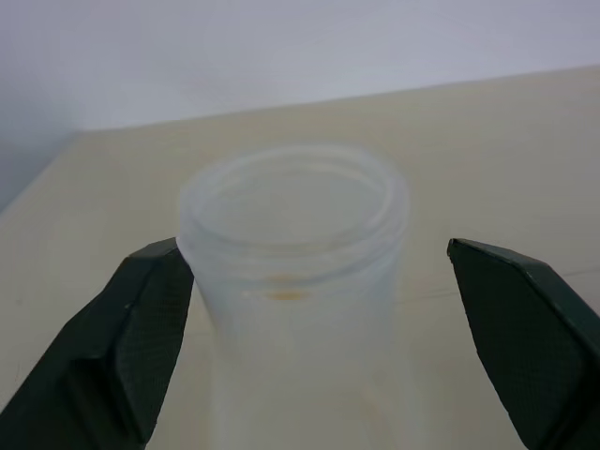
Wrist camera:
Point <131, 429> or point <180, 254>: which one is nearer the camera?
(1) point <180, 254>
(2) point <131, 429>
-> (2) point <131, 429>
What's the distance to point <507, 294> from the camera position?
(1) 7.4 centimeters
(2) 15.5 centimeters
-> (1) 7.4 centimeters
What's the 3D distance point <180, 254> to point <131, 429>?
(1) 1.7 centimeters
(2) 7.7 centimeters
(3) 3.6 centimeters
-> (3) 3.6 centimeters
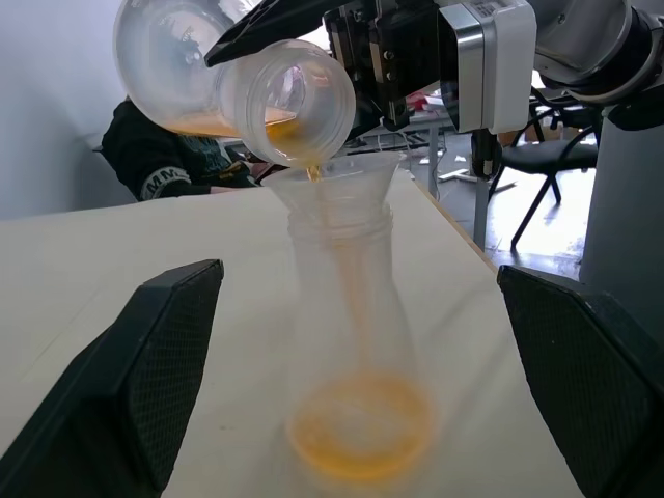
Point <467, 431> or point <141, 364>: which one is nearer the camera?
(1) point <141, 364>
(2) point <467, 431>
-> (1) point <141, 364>
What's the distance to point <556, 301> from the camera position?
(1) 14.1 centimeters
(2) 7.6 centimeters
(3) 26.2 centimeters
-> (2) 7.6 centimeters
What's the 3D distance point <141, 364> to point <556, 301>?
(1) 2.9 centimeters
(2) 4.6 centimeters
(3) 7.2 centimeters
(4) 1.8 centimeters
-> (3) 7.2 centimeters
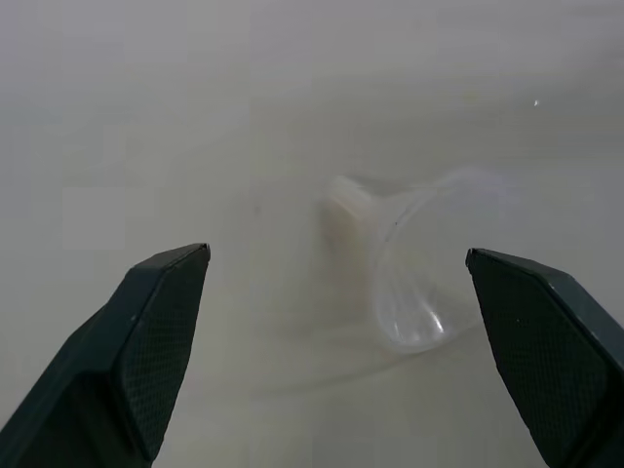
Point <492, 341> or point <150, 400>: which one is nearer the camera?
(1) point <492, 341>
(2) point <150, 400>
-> (2) point <150, 400>
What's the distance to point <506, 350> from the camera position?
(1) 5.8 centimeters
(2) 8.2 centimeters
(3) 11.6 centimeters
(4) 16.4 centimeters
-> (2) 8.2 centimeters
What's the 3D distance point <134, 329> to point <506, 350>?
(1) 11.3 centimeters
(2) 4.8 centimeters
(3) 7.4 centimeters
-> (3) 7.4 centimeters
